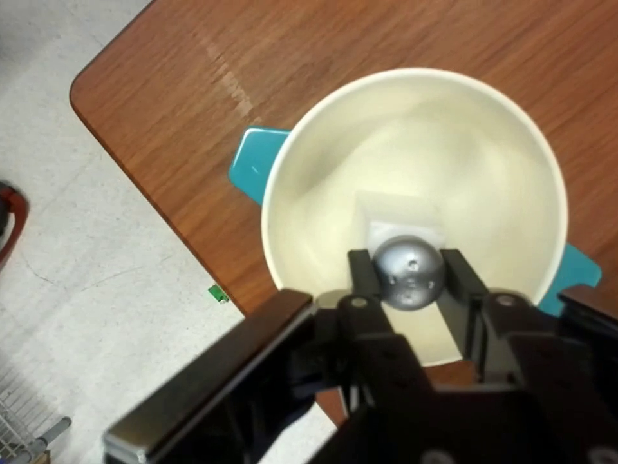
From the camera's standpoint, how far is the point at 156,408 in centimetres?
8.5

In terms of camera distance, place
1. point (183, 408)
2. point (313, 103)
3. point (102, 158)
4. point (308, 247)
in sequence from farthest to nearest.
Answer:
1. point (102, 158)
2. point (313, 103)
3. point (308, 247)
4. point (183, 408)

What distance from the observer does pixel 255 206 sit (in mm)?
271

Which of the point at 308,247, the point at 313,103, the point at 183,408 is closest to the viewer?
the point at 183,408

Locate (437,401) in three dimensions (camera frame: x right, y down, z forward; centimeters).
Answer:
(2.3, 3.0, 8.4)

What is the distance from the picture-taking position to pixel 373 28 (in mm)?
251

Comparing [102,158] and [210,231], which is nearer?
[210,231]

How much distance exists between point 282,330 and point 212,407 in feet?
0.09

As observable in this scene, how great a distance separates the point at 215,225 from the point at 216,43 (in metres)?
0.10

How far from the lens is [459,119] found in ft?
0.69

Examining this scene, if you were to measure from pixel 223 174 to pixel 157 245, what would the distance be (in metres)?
0.82

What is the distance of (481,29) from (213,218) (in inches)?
7.00

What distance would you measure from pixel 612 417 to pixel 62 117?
116.1 centimetres

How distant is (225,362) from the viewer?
3.80 inches

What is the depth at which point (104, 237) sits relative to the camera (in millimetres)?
1058

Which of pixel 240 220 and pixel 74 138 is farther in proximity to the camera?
pixel 74 138

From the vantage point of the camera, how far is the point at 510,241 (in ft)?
0.69

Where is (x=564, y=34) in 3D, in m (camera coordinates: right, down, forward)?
(0.132, -0.102, 0.239)

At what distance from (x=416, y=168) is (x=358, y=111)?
0.05m

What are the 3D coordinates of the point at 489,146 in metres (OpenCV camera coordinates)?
(0.081, -0.038, 0.208)

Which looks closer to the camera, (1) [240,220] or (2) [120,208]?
(1) [240,220]

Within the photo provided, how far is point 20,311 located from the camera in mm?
1109

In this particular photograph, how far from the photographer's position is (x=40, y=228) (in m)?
1.08
